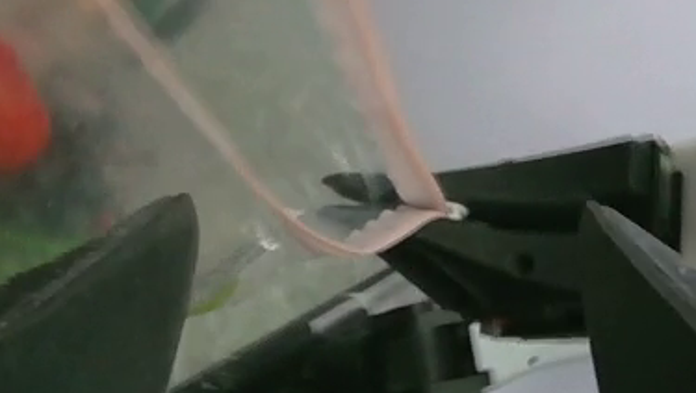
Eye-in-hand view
<question>How far from the camera would you say the point at x=444, y=297 is?</question>
<answer>33.7 cm.</answer>
<question>If you stretched a string from the point at x=134, y=377 straight to the point at x=589, y=186, how long would it be?</question>
<answer>20.6 cm.</answer>
<question>Who's farther from the camera here, the point at x=392, y=325 or the point at x=450, y=262?</question>
<answer>The point at x=392, y=325.</answer>
